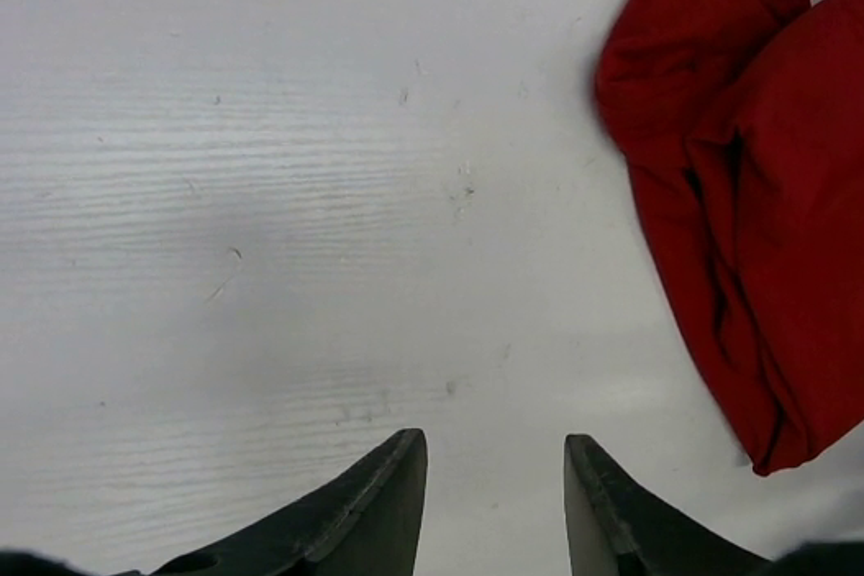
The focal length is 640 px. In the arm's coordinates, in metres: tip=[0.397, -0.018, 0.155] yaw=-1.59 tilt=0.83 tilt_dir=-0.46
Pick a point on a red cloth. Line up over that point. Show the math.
Red cloth: at (840, 160)
Spot straight below the gripper: (374, 367)
Error right in the picture ≈ 0.201 m
Error up in the picture ≈ 0.090 m
Picture right, in the arm's axes = (cos(yaw), sin(yaw)) = (cos(-1.59), sin(-1.59)) = (-0.019, -1.000)
Picture up, in the arm's axes = (-sin(yaw), cos(yaw)) = (1.000, -0.019)
Move = error right × picture right + error up × picture up = 0.201 × (-0.019, -1.000) + 0.090 × (1.000, -0.019) = (0.086, -0.203) m
Goal = tip + move = (0.397, -0.018) + (0.086, -0.203) = (0.483, -0.221) m
Distance to move = √(0.086² + (-0.203)²) = 0.220 m
Lined up before moving (within 0.02 m)? 0.220 ≥ 0.02, so no
